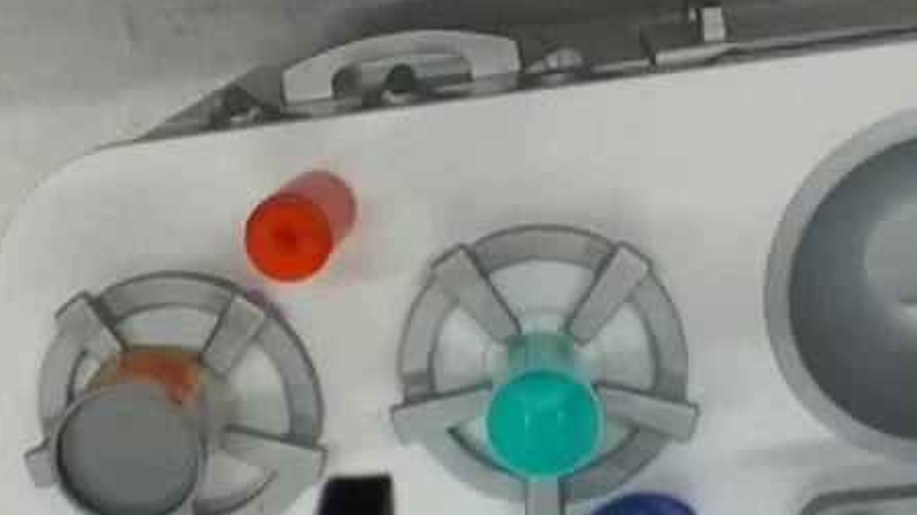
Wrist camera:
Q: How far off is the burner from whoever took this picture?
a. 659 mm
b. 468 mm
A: a.
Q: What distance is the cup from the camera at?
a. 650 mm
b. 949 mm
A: a.
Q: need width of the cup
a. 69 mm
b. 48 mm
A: b.
